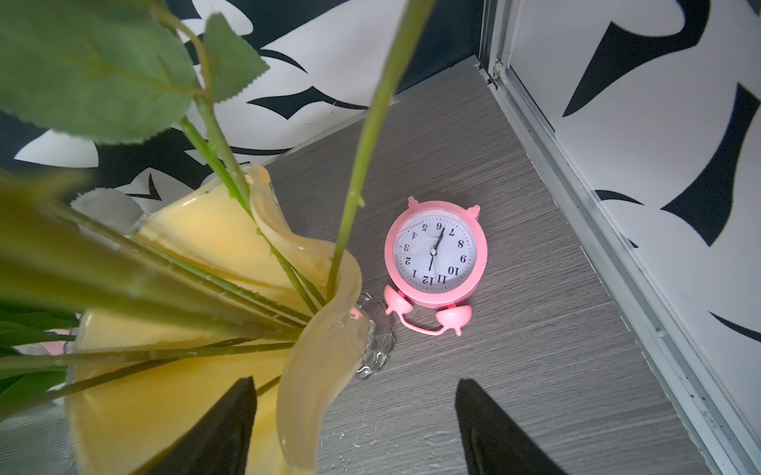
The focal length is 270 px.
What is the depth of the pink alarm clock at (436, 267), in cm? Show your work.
Actual size ~ 9.7 cm
Edge pixels: (385, 261), (482, 274)
Size in the image = sqrt((482 - 385)**2 + (274 - 261)**2) = 98 px
Distance from the camera = focal length * actual size / size in the image = 270 * 9.7 / 98 = 26.7 cm
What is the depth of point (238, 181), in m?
0.121
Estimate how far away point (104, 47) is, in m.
0.066
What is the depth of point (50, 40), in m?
0.058
